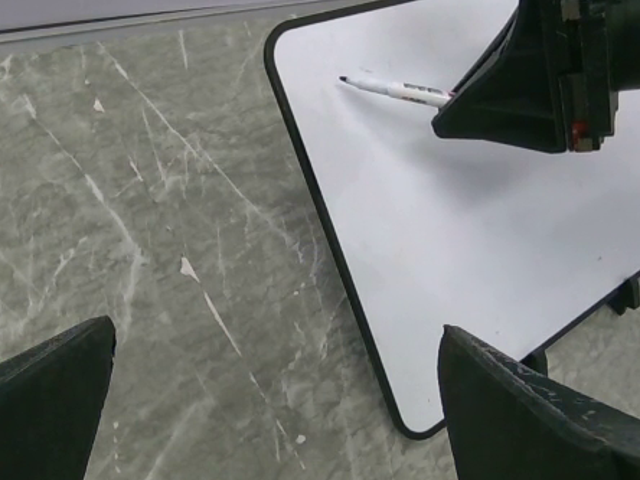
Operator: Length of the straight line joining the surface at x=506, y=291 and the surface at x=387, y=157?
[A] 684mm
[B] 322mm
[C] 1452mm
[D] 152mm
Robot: [D] 152mm
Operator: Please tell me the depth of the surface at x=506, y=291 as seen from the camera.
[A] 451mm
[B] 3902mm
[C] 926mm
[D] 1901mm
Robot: [A] 451mm
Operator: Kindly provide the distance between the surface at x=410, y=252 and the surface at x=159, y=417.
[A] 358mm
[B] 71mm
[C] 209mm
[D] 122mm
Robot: [C] 209mm
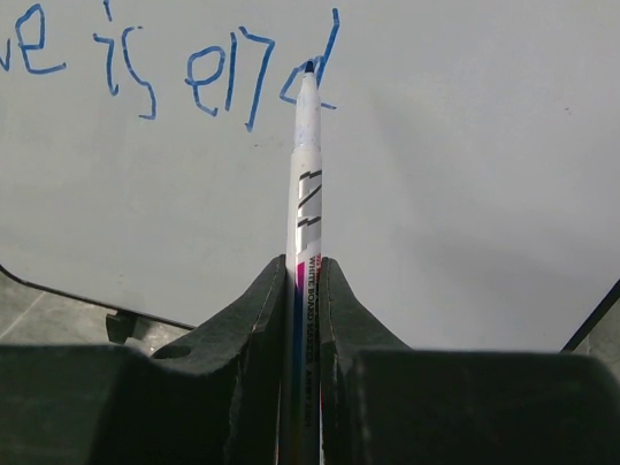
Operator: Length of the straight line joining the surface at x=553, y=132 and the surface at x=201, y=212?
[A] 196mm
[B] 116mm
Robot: [A] 196mm
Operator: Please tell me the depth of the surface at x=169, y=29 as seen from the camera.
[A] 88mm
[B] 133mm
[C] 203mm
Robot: [C] 203mm
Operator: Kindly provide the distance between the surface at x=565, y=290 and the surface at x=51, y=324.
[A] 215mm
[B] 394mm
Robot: [B] 394mm
